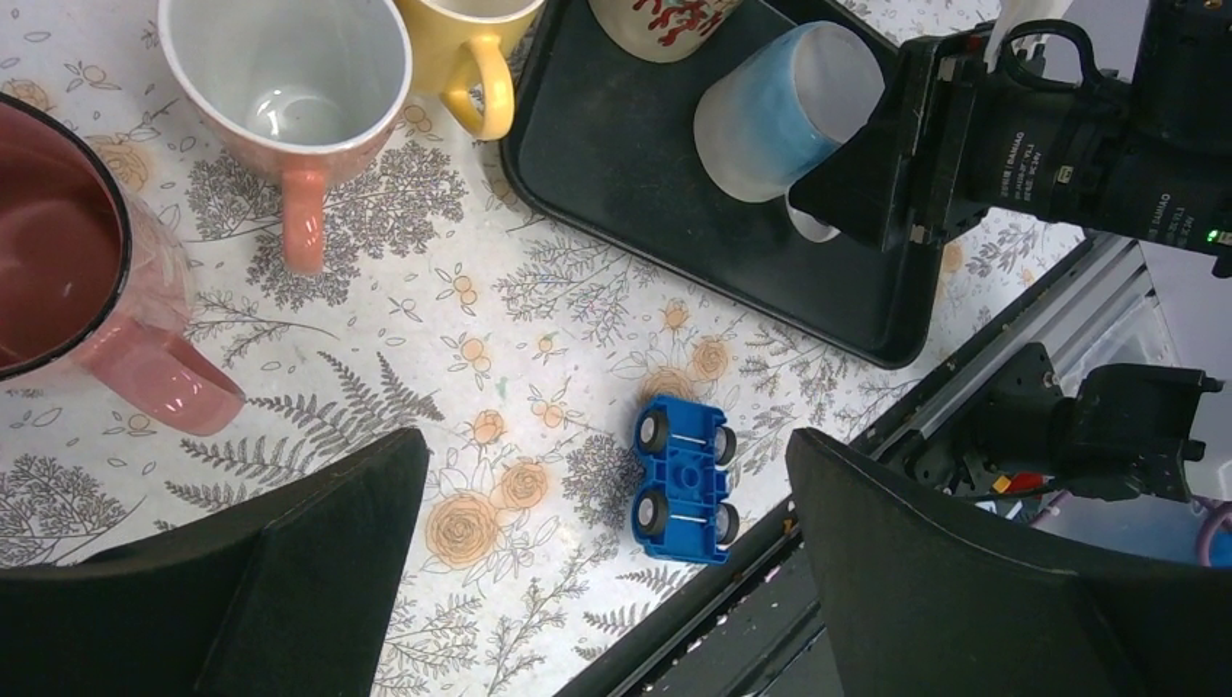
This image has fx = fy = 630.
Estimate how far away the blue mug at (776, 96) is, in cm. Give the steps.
Physical size ~ 7.6 cm
Edges: (745, 60), (826, 156)
Size in pixels = sqrt((826 - 745)**2 + (156 - 60)**2) = 126 px
Distance = focal length * physical size / size in pixels = 630 * 7.6 / 126 = 38.0 cm
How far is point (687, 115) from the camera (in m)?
0.416
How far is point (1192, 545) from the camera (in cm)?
65.6
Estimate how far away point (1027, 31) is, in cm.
27.3
